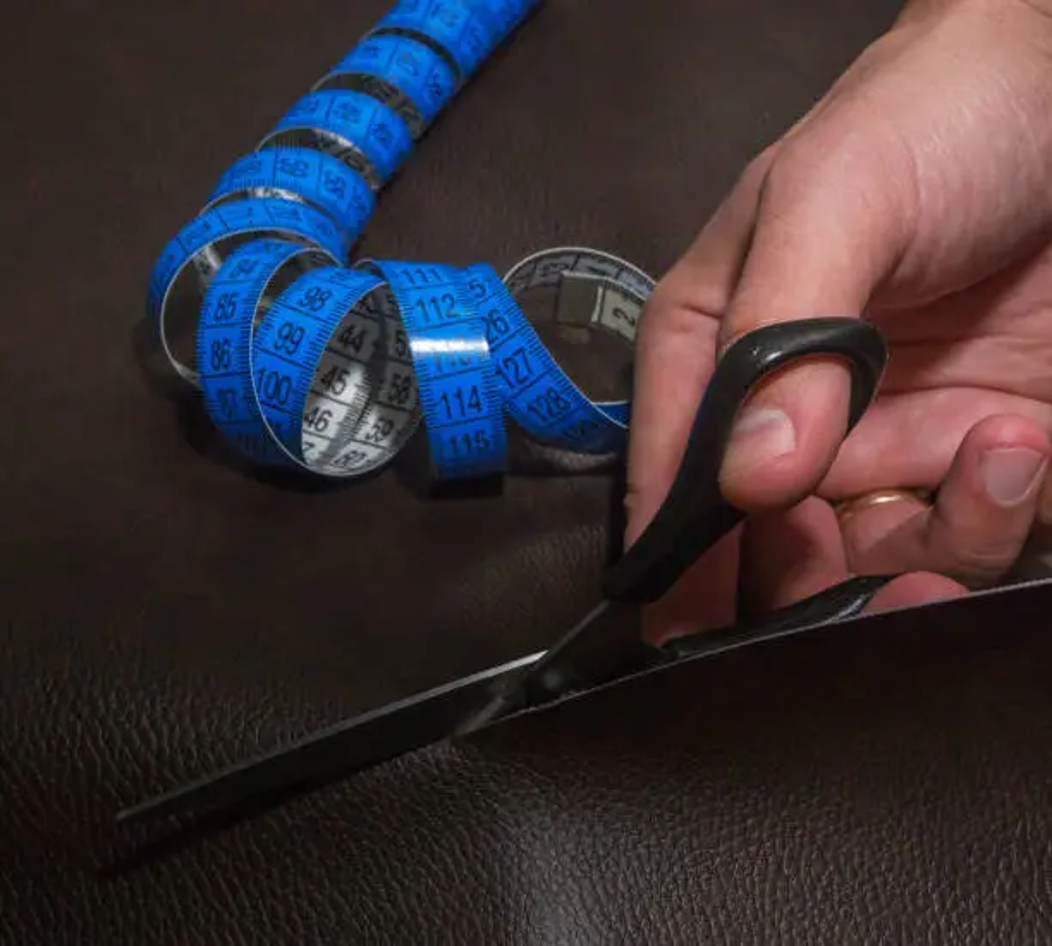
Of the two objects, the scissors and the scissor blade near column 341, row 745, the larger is the scissors.
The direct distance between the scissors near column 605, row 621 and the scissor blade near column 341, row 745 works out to 0.06 m.
